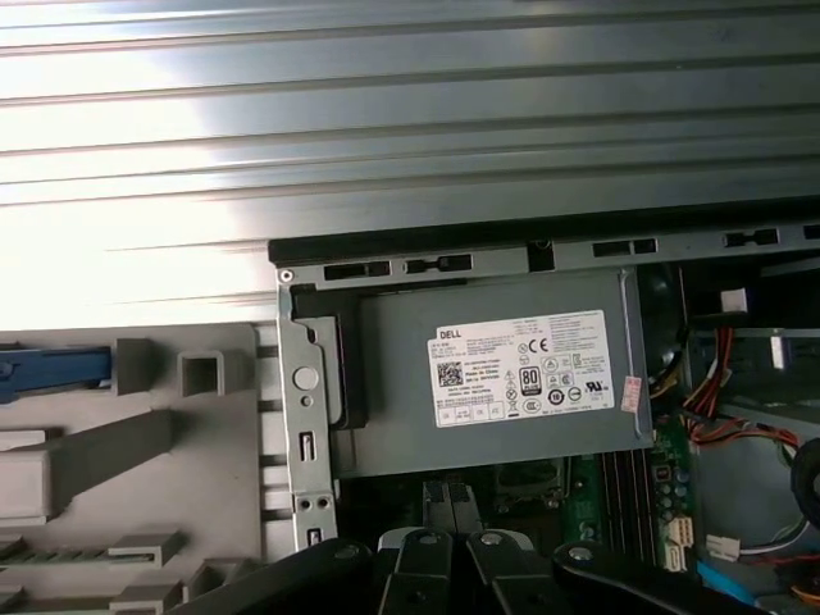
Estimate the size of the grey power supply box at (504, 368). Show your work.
Real span ≈ 12.0 cm
Opposite edges: (367, 383), (642, 355)
Span in the image = √((642 − 367)² + (383 − 355)²) = 276 px
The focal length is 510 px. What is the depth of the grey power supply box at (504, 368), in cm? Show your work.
Depth = focal length × real span / span in the image = 510 × 12.0 / 276 = 22.2 cm
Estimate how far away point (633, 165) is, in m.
0.382
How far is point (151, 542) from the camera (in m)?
0.344
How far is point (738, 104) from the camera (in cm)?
38.6
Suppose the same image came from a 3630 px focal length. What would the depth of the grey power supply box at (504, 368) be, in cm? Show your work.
Depth = focal length × real span / span in the image = 3630 × 12.0 / 276 = 157.8 cm
